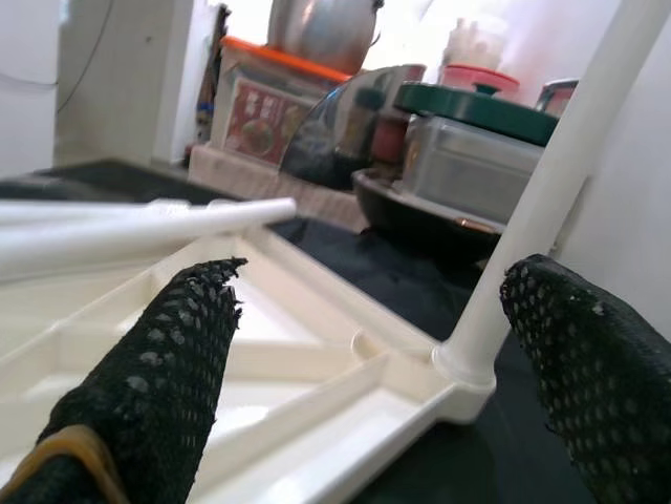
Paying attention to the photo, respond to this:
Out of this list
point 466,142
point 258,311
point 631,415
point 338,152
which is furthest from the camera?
point 338,152

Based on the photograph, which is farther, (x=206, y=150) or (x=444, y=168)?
(x=206, y=150)

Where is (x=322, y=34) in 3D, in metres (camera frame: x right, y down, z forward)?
(-0.035, -0.535, 1.056)

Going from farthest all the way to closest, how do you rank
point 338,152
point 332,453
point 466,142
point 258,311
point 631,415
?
point 338,152 > point 466,142 > point 258,311 > point 332,453 > point 631,415

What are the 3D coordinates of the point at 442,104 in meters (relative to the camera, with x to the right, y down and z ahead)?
(0.176, -0.240, 0.706)

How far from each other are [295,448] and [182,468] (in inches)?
7.22

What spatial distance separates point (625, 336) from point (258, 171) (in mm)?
1075

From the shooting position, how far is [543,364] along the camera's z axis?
0.276 ft

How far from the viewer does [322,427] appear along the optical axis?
0.849 feet

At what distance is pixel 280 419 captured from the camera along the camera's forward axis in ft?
0.755

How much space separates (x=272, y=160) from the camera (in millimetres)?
1109

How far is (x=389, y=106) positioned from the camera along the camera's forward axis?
3.555 ft

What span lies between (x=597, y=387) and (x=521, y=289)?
0.027 meters

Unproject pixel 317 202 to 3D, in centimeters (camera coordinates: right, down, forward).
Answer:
(-4.9, -12.2, 109.3)

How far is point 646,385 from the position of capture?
0.201 ft

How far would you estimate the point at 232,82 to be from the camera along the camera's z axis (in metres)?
1.082

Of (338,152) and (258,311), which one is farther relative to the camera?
(338,152)

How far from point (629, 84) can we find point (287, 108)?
0.911m

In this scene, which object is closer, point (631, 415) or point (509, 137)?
point (631, 415)

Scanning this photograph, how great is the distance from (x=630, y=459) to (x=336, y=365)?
0.250m

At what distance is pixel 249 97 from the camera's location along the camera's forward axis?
3.518 feet

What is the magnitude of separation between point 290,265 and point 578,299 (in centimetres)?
35.5

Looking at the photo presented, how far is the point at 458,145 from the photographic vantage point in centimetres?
69.4
